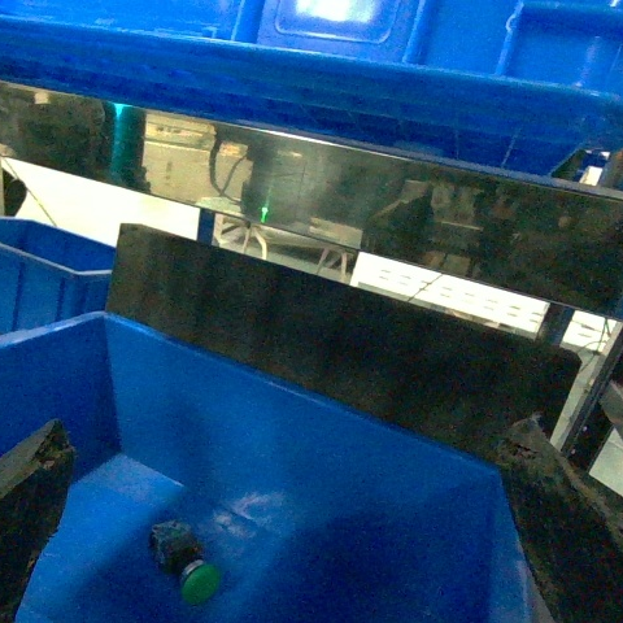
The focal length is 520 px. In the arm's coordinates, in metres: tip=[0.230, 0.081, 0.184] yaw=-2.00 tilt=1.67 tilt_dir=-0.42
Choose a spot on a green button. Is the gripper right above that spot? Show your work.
Green button: pixel (200, 584)
Going straight down, the gripper lands: below the image
Error right in the image: about -0.005 m
Error up in the image: about 0.230 m
Image right, in the arm's axes = (cos(yaw), sin(yaw)) = (cos(-2.00), sin(-2.00)) = (-0.416, -0.909)
Image up, in the arm's axes = (-sin(yaw), cos(yaw)) = (0.909, -0.416)
Move = error right * image right + error up * image up = -0.005 * (-0.416, -0.909) + 0.230 * (0.909, -0.416) = (0.211, -0.091) m
Goal = tip + move = (0.230, 0.081) + (0.211, -0.091) = (0.441, -0.010) m
Length of the move = sqrt(0.211^2 + (-0.091)^2) = 0.230 m
Lined up (within 0.02 m)? 0.230 >= 0.02, so no
